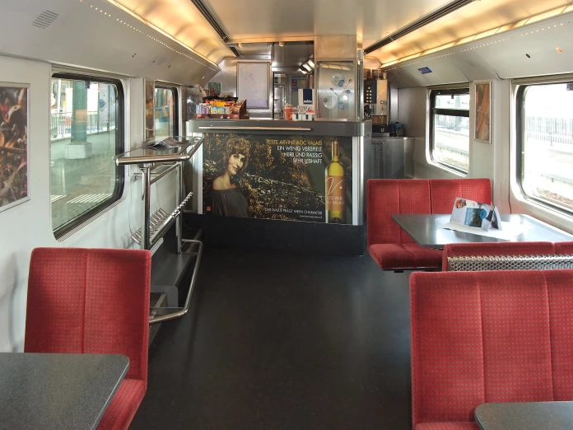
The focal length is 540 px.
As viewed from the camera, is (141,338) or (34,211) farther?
(34,211)

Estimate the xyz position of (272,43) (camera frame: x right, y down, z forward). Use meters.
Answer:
(-0.17, -2.15, 6.79)

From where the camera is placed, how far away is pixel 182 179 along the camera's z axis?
19.9 ft

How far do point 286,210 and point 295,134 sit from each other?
0.80m

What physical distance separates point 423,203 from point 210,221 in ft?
8.62

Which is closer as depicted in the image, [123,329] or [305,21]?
[123,329]

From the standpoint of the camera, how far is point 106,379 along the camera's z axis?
1538 millimetres

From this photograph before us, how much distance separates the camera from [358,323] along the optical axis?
3.82 meters

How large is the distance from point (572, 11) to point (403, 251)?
1763 millimetres

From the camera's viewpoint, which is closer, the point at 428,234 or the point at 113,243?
the point at 428,234

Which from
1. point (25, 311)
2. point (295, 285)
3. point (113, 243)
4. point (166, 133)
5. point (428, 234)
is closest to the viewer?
point (25, 311)

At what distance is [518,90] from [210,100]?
3139 mm

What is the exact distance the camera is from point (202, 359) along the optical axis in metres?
3.24

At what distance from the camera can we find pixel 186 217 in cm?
601

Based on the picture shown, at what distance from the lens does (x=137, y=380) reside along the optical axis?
6.83 feet

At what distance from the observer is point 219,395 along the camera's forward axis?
2.82 meters

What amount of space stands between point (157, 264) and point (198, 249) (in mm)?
887

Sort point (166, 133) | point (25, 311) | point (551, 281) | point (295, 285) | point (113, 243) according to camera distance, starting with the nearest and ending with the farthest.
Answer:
point (551, 281), point (25, 311), point (113, 243), point (295, 285), point (166, 133)

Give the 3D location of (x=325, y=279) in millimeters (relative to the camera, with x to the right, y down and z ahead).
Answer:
(347, 574, 4818)

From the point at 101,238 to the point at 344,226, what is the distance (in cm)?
259

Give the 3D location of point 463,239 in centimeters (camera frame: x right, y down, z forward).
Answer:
(102, 14, 313)

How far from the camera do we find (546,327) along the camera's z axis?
1.78 metres

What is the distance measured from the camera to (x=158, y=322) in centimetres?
346
